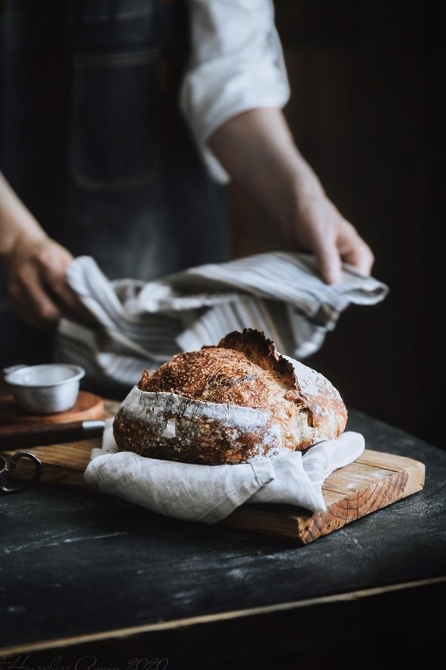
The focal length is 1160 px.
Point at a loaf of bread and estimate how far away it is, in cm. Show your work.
Pixel: (229, 404)
Opposite edges: (115, 417), (340, 396)
Size in the image = sqrt((340 - 115)^2 + (417 - 396)^2) = 226 px
True size ≈ 21.5 cm
Depth = focal length * true size / size in the image = 1160 * 21.5 / 226 = 110.4 cm
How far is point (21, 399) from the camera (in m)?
1.26
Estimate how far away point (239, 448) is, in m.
1.07
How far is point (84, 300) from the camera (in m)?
1.49
